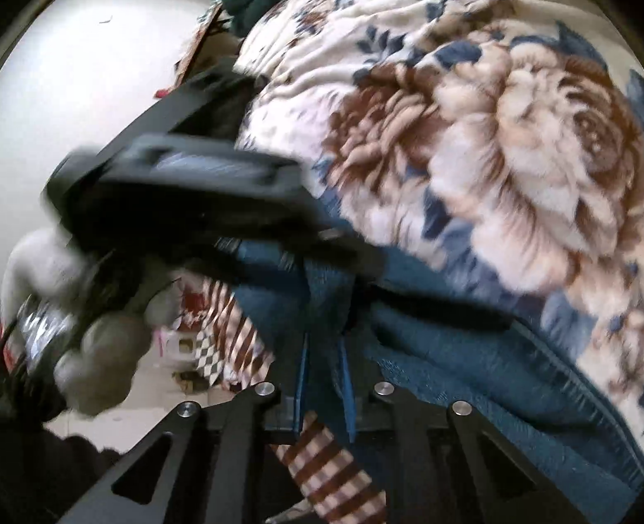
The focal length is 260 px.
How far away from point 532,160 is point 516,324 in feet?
0.348

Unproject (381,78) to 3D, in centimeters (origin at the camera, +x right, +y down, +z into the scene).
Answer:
(6.0, -18.8, 21.2)

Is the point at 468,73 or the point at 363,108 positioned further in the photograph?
the point at 363,108

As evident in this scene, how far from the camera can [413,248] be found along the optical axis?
190 millimetres

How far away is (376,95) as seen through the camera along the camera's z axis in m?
0.220

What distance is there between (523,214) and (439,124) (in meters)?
0.096

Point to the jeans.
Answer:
(468, 364)

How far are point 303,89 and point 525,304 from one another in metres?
0.378

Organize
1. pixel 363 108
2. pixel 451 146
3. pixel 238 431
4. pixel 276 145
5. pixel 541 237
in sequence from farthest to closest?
pixel 276 145, pixel 363 108, pixel 451 146, pixel 541 237, pixel 238 431

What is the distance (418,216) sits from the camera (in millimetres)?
186

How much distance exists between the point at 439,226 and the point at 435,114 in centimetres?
9.5

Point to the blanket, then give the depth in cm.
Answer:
(509, 137), 12.5 cm

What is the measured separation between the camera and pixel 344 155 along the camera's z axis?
0.835 feet

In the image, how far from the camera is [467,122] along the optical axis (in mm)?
150

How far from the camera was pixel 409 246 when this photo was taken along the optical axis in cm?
19.3

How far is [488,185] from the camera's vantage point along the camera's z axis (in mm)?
143

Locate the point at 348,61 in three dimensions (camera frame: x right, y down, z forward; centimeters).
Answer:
(3.2, -25.1, 25.1)

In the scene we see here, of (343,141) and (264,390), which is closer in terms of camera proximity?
(264,390)

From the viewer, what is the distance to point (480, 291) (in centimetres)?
14.8
